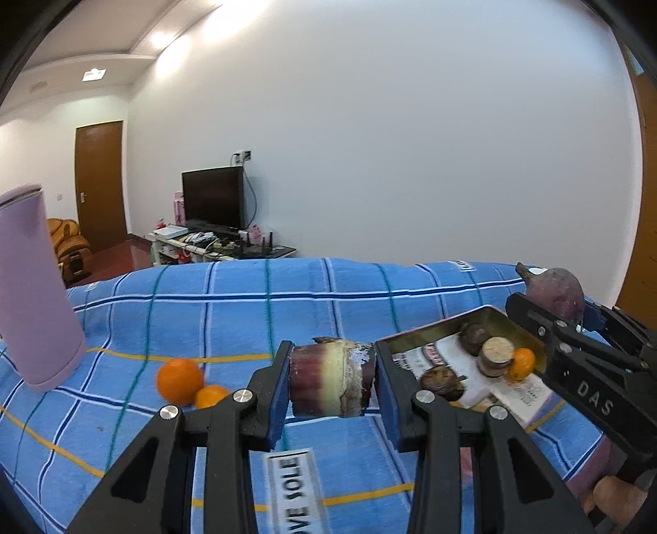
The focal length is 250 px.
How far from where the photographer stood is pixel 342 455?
0.518ft

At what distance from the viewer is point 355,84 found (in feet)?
3.457

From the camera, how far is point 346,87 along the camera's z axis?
108.3 centimetres

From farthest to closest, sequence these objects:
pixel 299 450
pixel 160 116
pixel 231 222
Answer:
1. pixel 160 116
2. pixel 231 222
3. pixel 299 450

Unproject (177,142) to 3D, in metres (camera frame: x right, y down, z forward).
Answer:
(-1.545, -1.419, 1.902)

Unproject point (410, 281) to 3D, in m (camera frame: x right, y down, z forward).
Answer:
(0.110, -0.002, 0.340)

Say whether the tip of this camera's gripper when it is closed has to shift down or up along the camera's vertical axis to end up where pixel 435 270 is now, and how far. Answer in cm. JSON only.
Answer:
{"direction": "up", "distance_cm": 5.4}

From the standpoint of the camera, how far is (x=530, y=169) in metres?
0.806

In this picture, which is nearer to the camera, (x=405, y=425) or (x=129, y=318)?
(x=405, y=425)

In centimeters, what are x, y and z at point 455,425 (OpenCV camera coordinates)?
(3.7, 4.2, 6.0)

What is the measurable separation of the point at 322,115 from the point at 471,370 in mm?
1451

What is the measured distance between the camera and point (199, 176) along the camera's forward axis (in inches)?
65.21

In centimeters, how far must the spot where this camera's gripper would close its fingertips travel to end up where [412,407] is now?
6.4

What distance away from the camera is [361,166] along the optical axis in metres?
1.236

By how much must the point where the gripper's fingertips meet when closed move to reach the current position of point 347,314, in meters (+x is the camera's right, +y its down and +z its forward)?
(0.020, 0.004, 0.178)

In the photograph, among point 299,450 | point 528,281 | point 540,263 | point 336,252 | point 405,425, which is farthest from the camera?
point 336,252

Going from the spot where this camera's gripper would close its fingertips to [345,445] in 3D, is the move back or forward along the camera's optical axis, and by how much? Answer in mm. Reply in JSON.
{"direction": "forward", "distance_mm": 36}

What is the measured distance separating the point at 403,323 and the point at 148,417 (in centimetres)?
31.2

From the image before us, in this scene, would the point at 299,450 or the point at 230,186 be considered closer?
the point at 299,450

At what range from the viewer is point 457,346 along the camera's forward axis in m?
0.279

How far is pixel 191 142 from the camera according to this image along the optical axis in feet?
5.926

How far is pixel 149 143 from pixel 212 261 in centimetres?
235.0

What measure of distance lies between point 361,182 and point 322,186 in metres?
0.246

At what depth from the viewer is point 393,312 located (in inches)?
12.57

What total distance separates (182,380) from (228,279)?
15.7cm

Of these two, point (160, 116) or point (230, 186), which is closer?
point (230, 186)

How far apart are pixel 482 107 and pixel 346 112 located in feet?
2.363
